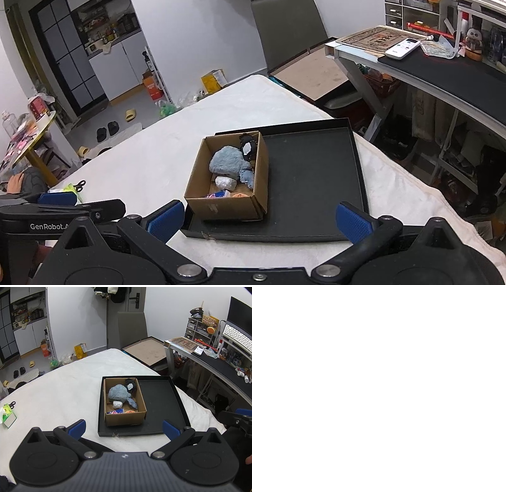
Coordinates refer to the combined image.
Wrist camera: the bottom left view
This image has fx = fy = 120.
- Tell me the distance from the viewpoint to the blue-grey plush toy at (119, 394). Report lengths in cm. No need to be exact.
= 49
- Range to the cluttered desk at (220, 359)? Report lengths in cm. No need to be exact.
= 54
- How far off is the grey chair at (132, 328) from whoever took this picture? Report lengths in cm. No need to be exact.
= 100
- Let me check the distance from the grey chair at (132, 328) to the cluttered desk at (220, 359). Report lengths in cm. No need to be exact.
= 81
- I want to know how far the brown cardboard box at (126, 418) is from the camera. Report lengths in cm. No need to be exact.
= 41
